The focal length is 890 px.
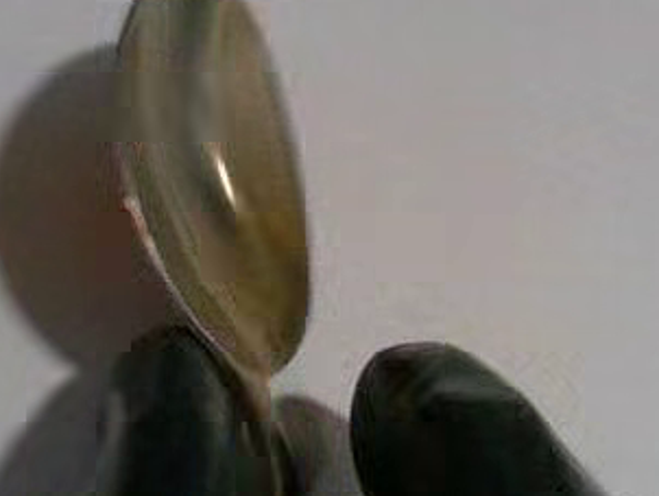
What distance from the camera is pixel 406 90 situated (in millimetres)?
161

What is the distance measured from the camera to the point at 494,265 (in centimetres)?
14.5

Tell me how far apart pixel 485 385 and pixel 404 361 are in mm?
13

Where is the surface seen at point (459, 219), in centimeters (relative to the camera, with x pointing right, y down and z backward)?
(2.1, -0.4, -14.8)

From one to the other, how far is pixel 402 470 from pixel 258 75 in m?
0.06

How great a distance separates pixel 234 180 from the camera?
0.11 meters

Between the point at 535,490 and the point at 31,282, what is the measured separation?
66mm

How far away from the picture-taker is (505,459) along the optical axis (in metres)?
0.07

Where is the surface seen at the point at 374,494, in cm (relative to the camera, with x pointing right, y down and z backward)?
(0.4, 2.5, -9.0)

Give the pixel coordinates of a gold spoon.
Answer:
(212, 164)

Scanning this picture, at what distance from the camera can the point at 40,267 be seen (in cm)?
10.7

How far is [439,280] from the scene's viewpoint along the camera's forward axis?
13.9 centimetres

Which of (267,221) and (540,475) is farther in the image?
(267,221)

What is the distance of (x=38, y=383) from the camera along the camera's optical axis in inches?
3.92

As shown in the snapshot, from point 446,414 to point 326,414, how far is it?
0.04 metres

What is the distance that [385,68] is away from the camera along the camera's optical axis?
161mm
